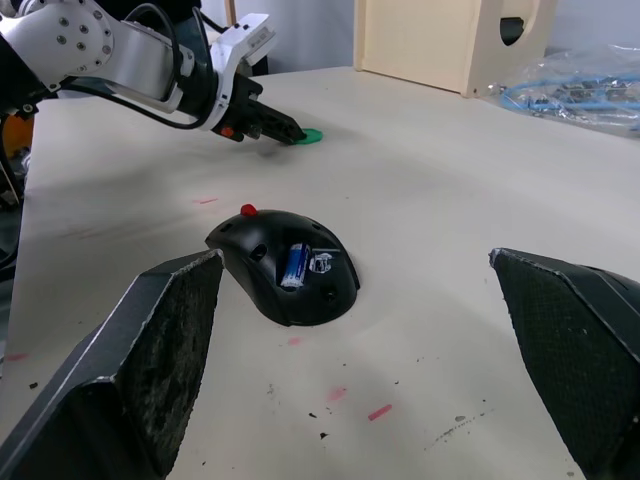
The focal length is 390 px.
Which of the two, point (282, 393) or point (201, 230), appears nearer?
point (282, 393)

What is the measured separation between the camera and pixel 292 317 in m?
0.200

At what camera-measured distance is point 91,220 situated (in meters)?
0.301

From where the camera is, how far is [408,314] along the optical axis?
20.5cm

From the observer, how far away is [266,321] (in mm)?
205

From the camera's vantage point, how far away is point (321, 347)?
188 millimetres

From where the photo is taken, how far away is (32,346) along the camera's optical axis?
0.633 ft

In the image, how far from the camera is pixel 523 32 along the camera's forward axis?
0.583 meters

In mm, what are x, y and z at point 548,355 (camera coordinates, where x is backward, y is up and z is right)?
(-78, -24, 46)

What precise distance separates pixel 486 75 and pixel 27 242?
0.596 metres

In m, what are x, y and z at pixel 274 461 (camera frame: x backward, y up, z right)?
(-0.141, -0.083, -0.016)

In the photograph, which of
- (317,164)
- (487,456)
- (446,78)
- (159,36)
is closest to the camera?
(487,456)

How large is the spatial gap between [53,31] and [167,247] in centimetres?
16.7

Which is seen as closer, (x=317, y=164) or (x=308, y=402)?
(x=308, y=402)

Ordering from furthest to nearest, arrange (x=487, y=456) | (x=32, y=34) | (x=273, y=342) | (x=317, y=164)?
(x=317, y=164)
(x=32, y=34)
(x=273, y=342)
(x=487, y=456)

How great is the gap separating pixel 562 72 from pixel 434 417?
2.007ft

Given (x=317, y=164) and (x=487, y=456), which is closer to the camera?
(x=487, y=456)

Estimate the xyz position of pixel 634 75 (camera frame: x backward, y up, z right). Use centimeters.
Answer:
(-51.5, 21.0, 42.0)

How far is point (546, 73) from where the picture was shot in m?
0.587

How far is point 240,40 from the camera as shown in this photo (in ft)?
1.158

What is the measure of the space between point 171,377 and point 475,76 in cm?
61.4

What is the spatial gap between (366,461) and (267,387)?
5.1 cm
